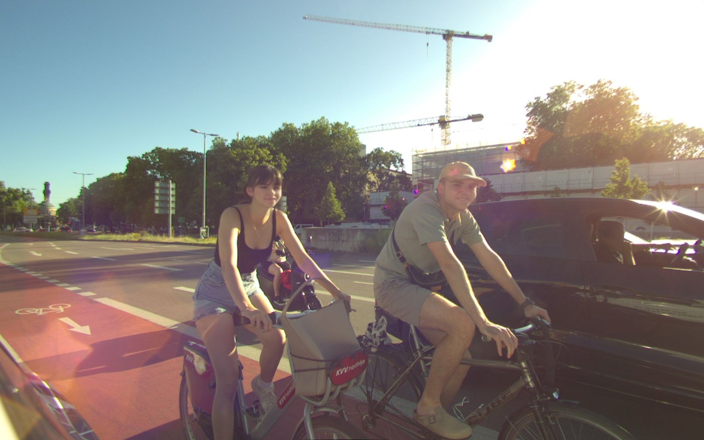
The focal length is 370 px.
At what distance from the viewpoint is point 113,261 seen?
50.8ft

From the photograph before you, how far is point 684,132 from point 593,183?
30.9 meters

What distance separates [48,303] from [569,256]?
348 inches

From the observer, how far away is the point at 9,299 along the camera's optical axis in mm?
7583

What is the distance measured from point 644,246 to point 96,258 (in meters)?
20.4

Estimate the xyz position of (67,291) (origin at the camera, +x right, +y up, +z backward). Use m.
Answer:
(-6.46, -1.64, -8.47)

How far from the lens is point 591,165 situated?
1856 inches

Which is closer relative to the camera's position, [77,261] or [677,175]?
[77,261]

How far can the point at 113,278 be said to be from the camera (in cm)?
1049

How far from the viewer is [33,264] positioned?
49.3 ft

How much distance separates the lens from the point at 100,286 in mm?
9097

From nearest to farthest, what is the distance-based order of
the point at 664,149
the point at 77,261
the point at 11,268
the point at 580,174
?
1. the point at 11,268
2. the point at 77,261
3. the point at 580,174
4. the point at 664,149

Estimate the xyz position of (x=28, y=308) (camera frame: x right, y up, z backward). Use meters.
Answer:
(-5.87, -1.61, -6.75)

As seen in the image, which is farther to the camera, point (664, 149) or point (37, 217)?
point (37, 217)

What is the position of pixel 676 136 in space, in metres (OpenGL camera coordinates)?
(50.24, 12.20, -55.65)

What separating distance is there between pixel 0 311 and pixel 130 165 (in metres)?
84.8

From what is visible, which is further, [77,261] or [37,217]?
[37,217]

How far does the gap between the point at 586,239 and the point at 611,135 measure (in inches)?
2162

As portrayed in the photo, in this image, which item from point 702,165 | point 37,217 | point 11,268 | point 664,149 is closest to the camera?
point 11,268

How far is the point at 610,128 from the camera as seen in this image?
152 ft

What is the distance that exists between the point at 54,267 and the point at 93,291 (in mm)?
6961

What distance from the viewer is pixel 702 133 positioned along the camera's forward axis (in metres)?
53.9

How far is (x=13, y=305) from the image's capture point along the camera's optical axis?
22.9 ft
